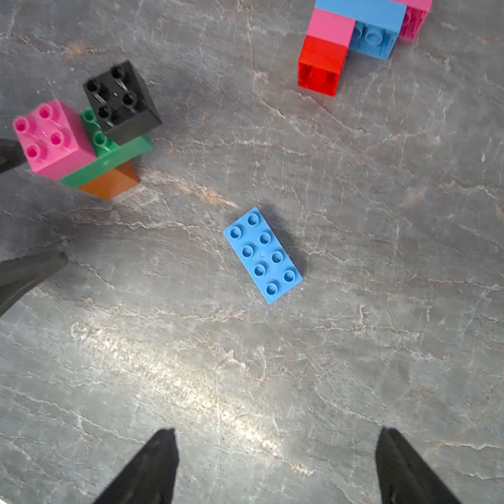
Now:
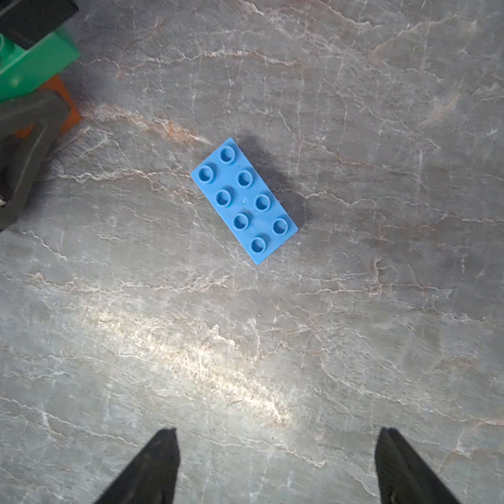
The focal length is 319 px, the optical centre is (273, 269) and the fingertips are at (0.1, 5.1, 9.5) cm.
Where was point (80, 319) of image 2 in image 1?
[120, 338]
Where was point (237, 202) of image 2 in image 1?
[257, 255]
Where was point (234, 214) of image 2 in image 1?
[254, 264]
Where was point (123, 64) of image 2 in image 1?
[175, 143]
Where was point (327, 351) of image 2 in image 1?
[320, 377]
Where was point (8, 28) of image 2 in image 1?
[115, 135]
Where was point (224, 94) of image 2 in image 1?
[251, 172]
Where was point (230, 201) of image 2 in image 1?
[252, 254]
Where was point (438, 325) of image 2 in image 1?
[409, 360]
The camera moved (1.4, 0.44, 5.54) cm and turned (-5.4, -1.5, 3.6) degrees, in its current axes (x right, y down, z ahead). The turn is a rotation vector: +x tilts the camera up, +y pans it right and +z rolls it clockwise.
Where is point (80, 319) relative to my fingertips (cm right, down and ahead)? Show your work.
Match in image 1: (120, 338)
Lens distortion: small
Corrected for the turn = (120, 338) rotated by (5.4, 1.5, -3.6) degrees = (136, 315)
Parallax in x = 136 - 80 = 56 px
Pixels from centre = 136 - 273 = -137 px
Depth = (focal length * move right - pixels from centre * move ahead) / parallax = (319 * 1.4 - (-137) * 5.54) / 56 = (446.6 - (-758.98)) / 56 = 1205.58 / 56 = 21.5 cm
Right of the camera ~ -13.1 cm
Down from the camera ~ 3.2 cm
Offset = (right, down, depth) - fingertips = (-13.1, 3.2, 21.5) - (0.1, 5.1, 9.5) = (-13.2, -1.9, 12.0) cm
Between the fingers? no
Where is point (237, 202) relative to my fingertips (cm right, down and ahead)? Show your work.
Match in image 1: (257, 255)
Lens distortion: small
Corrected for the turn = (257, 255) rotated by (5.4, 1.5, -3.6) degrees = (263, 225)
Parallax in x = 263 - 237 = 26 px
Pixels from centre = 263 - 273 = -10 px
Depth = (focal length * move right - pixels from centre * move ahead) / parallax = (319 * 1.4 - (-10) * 5.54) / 26 = (446.6 - (-55.4)) / 26 = 502 / 26 = 19.3 cm
Right of the camera ~ -2.2 cm
Down from the camera ~ -3.8 cm
Offset = (right, down, depth) - fingertips = (-2.2, -3.8, 19.3) - (0.1, 5.1, 9.5) = (-2.3, -8.9, 9.8) cm
Between the fingers? no
